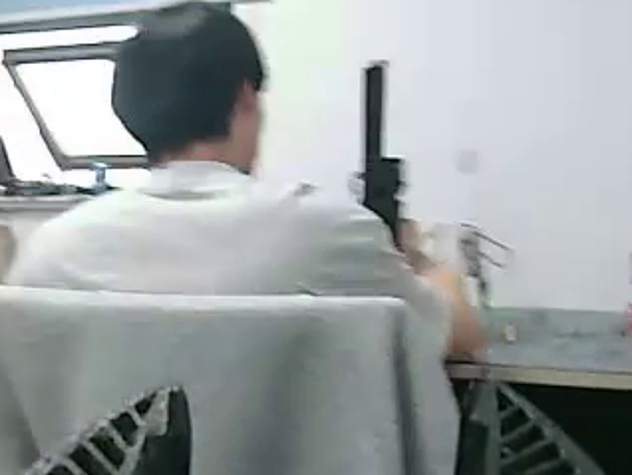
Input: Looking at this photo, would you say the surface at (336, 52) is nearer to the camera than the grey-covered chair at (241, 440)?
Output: no
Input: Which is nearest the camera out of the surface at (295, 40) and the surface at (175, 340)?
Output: the surface at (175, 340)
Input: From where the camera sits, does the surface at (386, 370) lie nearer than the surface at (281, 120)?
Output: yes
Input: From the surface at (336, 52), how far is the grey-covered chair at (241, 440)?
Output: approximately 159.5 centimeters
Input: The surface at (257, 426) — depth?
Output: approximately 64.8 centimeters
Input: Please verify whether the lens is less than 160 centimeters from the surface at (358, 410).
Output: yes
